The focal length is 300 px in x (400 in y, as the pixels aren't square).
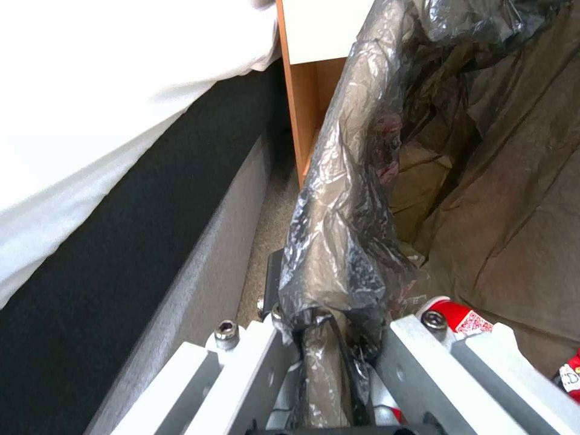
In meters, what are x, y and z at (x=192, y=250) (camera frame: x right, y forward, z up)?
(-0.121, 0.366, -0.029)

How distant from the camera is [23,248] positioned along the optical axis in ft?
0.59

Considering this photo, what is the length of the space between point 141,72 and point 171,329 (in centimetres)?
19.6

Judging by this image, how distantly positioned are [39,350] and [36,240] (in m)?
0.06

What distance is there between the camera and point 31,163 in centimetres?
18.6

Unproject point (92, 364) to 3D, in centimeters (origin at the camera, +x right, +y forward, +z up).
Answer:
(-16.2, 23.9, -8.9)

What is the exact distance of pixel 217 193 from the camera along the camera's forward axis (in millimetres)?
422

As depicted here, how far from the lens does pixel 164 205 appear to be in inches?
12.51

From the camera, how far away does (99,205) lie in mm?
242

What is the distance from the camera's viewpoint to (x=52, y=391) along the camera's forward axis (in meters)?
0.21

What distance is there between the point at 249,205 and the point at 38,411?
0.43 metres

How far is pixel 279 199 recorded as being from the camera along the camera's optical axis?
743 millimetres

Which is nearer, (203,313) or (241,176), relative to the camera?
(203,313)

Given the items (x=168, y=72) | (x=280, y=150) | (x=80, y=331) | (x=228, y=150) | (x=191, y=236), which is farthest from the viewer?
(x=280, y=150)

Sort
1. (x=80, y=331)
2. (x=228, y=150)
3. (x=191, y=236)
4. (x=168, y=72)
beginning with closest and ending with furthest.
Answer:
(x=80, y=331)
(x=168, y=72)
(x=191, y=236)
(x=228, y=150)

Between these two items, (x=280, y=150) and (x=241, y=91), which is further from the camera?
(x=280, y=150)

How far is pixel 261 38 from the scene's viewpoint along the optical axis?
48.7 cm

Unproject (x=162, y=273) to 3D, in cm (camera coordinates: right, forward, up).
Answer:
(-13.6, 31.5, -4.3)

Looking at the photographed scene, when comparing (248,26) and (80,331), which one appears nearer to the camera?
(80,331)

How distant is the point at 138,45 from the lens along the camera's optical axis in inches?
10.27

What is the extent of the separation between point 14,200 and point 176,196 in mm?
166

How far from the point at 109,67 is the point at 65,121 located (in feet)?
0.17

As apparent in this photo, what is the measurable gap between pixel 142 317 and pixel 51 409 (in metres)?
0.09
